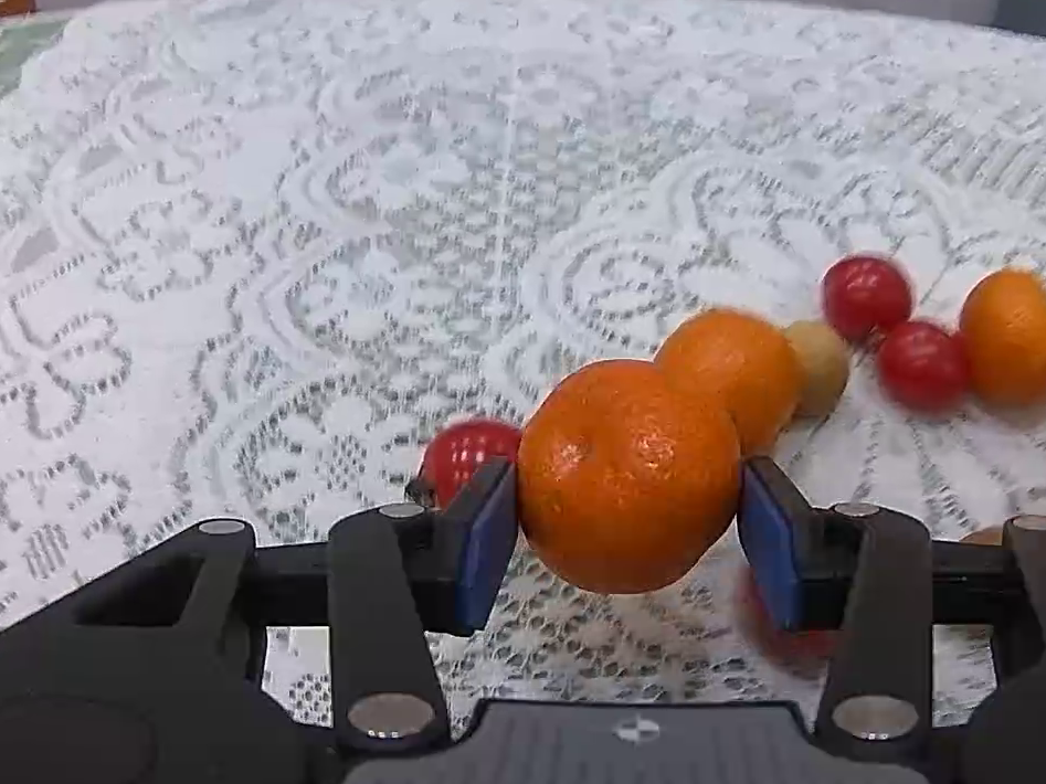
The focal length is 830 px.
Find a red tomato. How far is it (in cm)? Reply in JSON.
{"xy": [867, 293], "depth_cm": 26.5}
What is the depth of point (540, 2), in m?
0.490
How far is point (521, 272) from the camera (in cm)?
29.6
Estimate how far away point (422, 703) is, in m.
0.063
